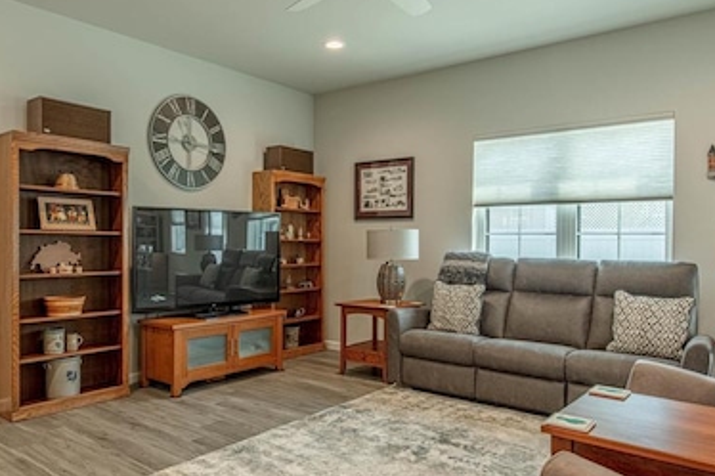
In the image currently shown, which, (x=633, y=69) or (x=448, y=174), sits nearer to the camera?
(x=633, y=69)

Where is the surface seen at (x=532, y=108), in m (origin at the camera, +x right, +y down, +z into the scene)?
(1.45, -1.10, 4.83)

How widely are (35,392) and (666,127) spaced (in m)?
4.94

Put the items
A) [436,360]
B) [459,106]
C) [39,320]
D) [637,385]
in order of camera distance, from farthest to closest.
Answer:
[459,106] > [436,360] > [39,320] > [637,385]

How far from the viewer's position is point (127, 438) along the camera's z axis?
10.3 feet

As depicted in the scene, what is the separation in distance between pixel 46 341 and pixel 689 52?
4.92 meters

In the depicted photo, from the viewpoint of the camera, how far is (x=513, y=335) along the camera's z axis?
4.40 meters

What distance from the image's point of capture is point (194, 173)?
4837mm

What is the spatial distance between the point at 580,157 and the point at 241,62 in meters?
3.02

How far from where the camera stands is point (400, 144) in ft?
18.1

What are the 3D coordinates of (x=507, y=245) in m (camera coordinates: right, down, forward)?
(1.31, 0.07, 5.04)

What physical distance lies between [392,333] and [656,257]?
2.06m

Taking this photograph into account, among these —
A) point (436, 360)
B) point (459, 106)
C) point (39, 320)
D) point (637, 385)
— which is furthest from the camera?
point (459, 106)

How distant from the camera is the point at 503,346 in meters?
3.98

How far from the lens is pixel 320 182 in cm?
587

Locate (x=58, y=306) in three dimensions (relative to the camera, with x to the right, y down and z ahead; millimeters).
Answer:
(-2065, 472, 3649)

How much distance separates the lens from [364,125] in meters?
5.79

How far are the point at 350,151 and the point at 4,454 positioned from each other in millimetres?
4101

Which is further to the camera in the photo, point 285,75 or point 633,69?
point 285,75

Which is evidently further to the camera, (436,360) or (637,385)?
(436,360)

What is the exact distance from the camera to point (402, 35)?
4.39 metres

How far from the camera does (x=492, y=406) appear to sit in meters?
4.00

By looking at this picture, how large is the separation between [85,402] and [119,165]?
1727 millimetres
